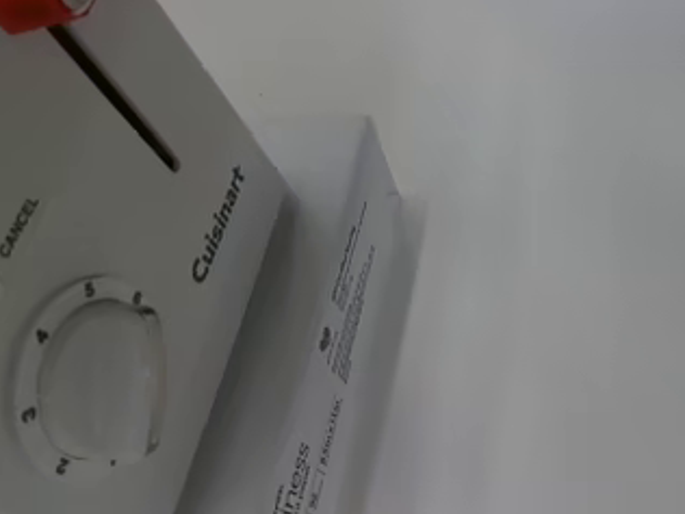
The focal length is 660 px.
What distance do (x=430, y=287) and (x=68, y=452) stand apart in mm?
165

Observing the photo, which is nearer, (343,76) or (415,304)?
(415,304)

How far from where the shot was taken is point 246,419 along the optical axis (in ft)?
0.702

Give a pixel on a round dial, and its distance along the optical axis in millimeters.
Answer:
(89,387), 164 millimeters

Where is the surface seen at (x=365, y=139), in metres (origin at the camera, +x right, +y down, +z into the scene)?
(0.009, -0.047, 0.266)

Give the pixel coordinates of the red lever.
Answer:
(40, 9)

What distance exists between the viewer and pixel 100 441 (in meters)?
0.167

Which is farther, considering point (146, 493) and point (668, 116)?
point (668, 116)

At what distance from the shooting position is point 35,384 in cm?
15.2

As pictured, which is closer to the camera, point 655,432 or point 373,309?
point 655,432

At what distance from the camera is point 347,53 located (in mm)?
382

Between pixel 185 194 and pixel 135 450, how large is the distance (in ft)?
0.242

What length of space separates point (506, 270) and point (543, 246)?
0.061ft

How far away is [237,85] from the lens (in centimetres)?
39.7

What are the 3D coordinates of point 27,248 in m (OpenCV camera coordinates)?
(-0.070, -0.002, 0.149)

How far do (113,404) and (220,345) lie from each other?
0.159ft

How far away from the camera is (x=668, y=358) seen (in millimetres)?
237

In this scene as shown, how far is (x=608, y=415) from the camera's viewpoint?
0.234 m

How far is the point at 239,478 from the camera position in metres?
0.205
